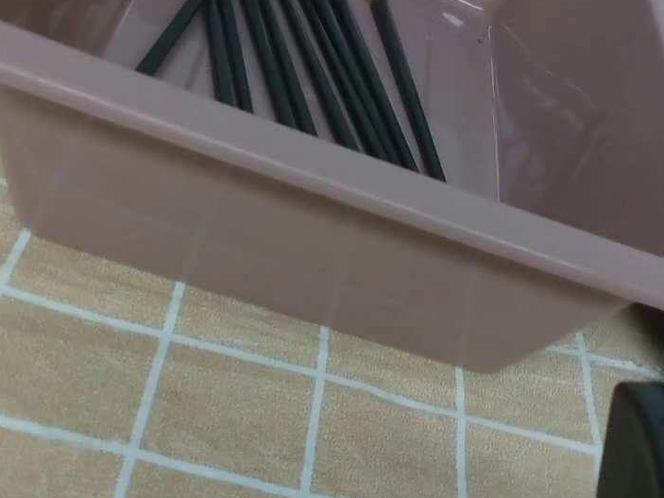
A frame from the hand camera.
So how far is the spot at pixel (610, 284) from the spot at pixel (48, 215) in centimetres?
15.1
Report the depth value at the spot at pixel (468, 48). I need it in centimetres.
41.8
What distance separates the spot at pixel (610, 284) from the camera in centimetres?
19.7
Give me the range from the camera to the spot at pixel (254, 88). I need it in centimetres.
33.7
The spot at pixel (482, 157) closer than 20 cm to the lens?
no
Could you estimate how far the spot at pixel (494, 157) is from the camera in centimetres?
36.6
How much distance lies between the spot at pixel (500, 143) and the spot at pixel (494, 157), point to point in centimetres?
1.0
